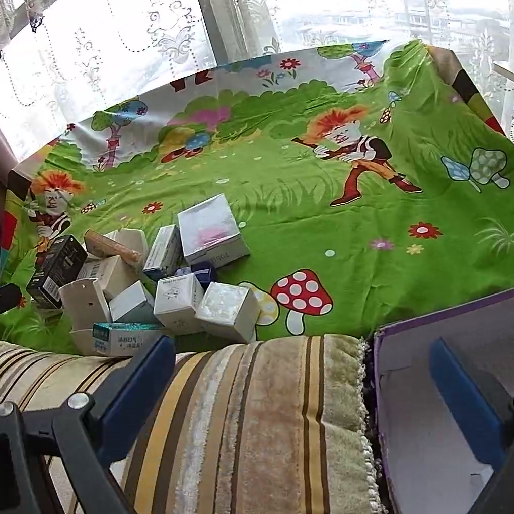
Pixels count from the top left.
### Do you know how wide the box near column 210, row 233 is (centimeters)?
around 6.5 centimetres

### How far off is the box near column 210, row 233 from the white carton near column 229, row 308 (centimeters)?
around 10.7 centimetres

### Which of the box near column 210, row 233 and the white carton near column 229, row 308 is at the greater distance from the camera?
the box

